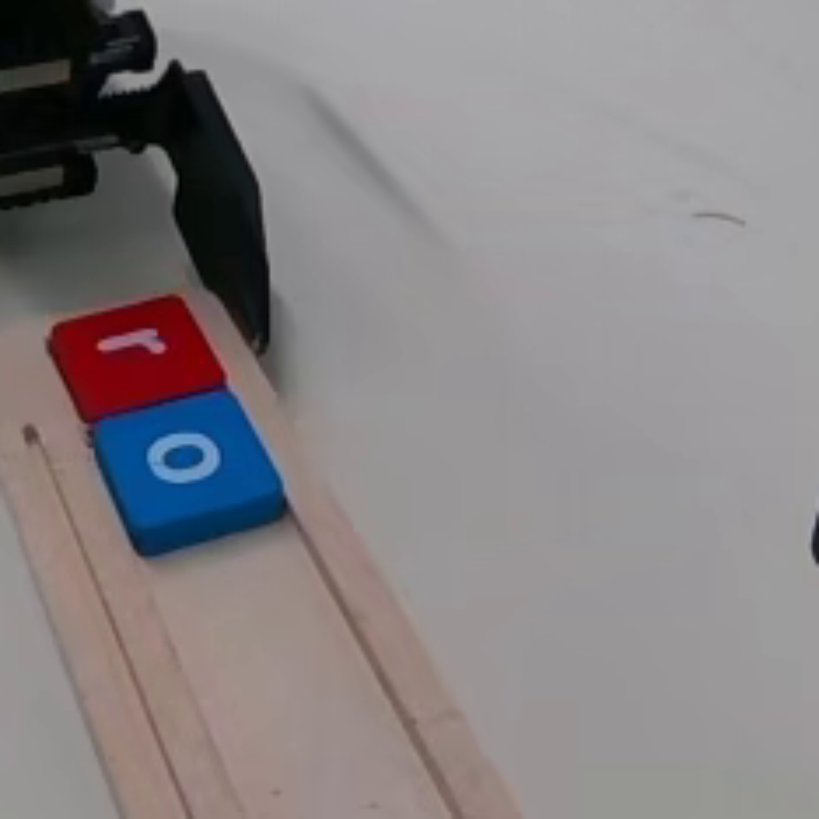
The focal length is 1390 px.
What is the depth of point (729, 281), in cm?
35.2
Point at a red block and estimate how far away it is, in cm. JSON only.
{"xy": [127, 358], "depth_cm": 29.8}
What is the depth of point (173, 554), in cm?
26.8
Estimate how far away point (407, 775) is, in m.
0.235
